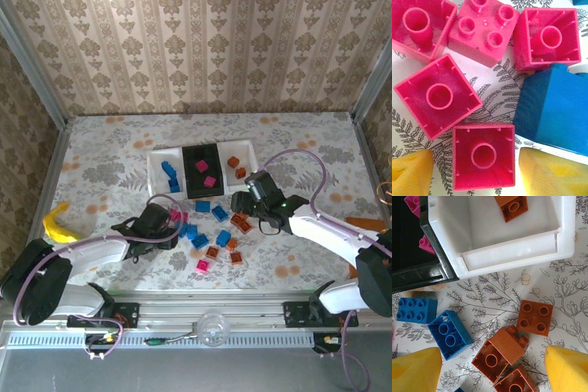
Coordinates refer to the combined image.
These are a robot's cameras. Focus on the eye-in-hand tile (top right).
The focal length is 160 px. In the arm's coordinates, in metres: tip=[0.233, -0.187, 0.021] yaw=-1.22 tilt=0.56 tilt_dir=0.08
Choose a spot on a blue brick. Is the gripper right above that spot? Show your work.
Blue brick: at (557, 110)
Spot straight below the gripper: (476, 156)
Error right in the picture ≈ 0.037 m
Error up in the picture ≈ 0.027 m
Picture right, in the arm's axes = (cos(yaw), sin(yaw)) = (cos(-1.22), sin(-1.22)) = (0.344, -0.939)
Picture up, in the arm's axes = (-sin(yaw), cos(yaw)) = (0.939, 0.344)
Move = error right × picture right + error up × picture up = 0.037 × (0.344, -0.939) + 0.027 × (0.939, 0.344) = (0.038, -0.025) m
Goal = tip + move = (0.233, -0.187) + (0.038, -0.025) = (0.271, -0.212) m
Length of the move = √(0.038² + (-0.025)²) = 0.045 m
Lined up (within 0.02 m)? 0.045 ≥ 0.02, so no
